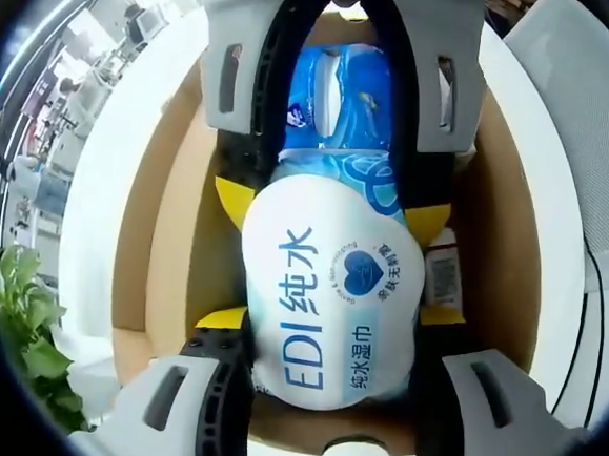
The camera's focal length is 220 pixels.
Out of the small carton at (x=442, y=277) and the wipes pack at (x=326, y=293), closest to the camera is the wipes pack.
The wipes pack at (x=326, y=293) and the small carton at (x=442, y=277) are 89 mm apart.
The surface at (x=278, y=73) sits 66 mm from the camera.
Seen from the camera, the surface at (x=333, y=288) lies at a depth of 82 mm.
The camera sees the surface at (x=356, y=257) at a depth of 81 mm.
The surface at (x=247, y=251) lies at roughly 96 mm from the camera.
